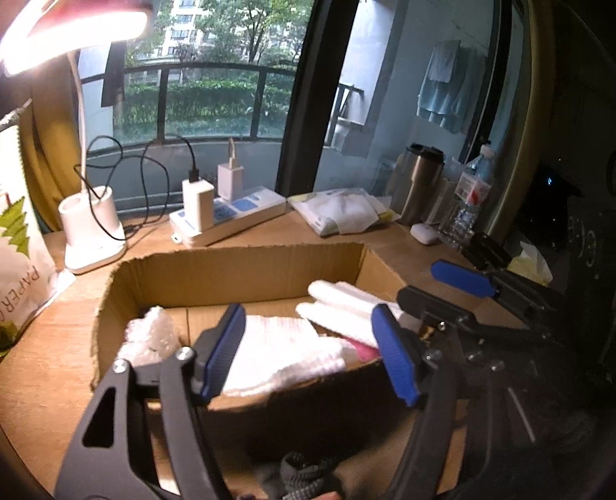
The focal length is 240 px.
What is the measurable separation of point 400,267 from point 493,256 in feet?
0.92

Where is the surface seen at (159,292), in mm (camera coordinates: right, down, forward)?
(-143, 43, 197)

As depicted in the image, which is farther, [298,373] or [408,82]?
[408,82]

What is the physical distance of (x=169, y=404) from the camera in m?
0.05

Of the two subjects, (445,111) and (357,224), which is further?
(445,111)

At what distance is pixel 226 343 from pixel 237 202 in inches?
12.23

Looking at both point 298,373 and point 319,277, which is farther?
point 319,277

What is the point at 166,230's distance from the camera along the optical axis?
31.2cm

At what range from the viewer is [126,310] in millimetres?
165

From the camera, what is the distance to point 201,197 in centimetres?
26.3

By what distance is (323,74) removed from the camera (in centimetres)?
37.4

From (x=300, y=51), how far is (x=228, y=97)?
0.18m

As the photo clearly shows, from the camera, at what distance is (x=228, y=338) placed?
0.09 meters

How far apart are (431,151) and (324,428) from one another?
0.47m

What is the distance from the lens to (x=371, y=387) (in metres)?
0.19

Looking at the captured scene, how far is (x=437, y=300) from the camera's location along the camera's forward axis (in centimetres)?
12.7

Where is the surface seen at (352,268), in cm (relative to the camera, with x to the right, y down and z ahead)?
(5.4, 2.3, 27.0)

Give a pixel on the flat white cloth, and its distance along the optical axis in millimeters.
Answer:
(277, 350), 190 millimeters
